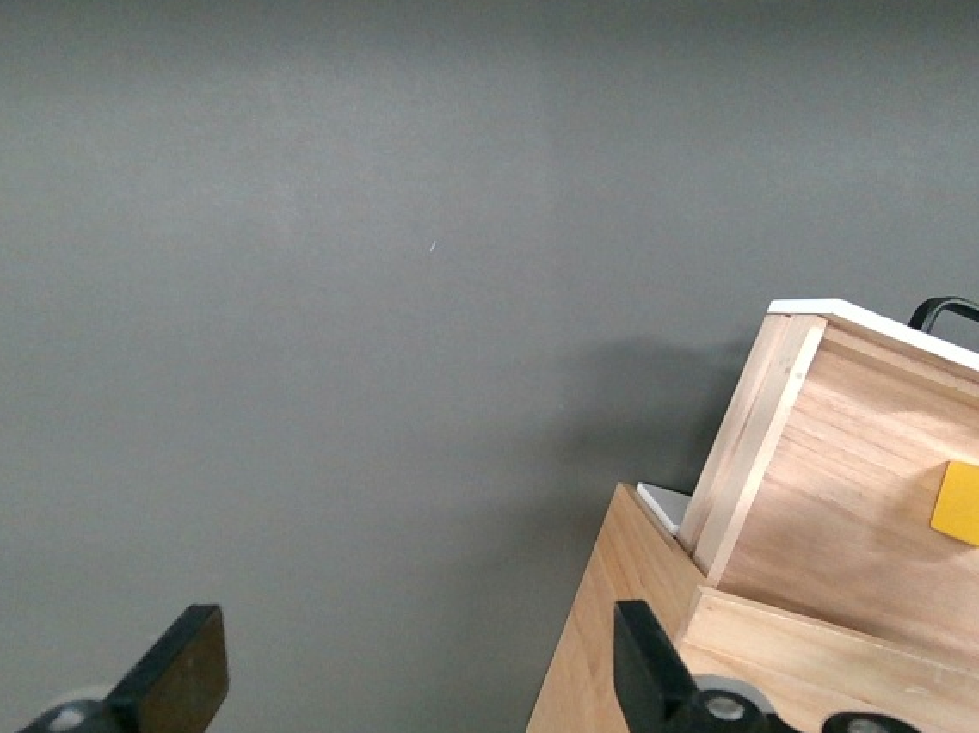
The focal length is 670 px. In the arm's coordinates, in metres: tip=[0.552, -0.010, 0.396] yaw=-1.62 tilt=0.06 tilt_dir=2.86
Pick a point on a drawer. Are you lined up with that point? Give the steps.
Drawer: at (819, 474)
Spot straight below the gripper: (459, 397)
Error right in the picture ≈ 0.258 m
Error up in the picture ≈ -0.045 m
Picture right, in the arm's axes = (cos(yaw), sin(yaw)) = (cos(-1.62), sin(-1.62)) = (-0.049, -0.999)
Picture up, in the arm's axes = (-sin(yaw), cos(yaw)) = (0.999, -0.049)
Move = error right × picture right + error up × picture up = 0.258 × (-0.049, -0.999) + (-0.045) × (0.999, -0.049) = (-0.058, -0.256) m
Target = tip + move = (0.552, -0.010) + (-0.058, -0.256) = (0.494, -0.266) m
Distance to move = √((-0.058)² + (-0.256)²) = 0.262 m
Lined up (within 0.02 m)? 0.262 ≥ 0.02, so no
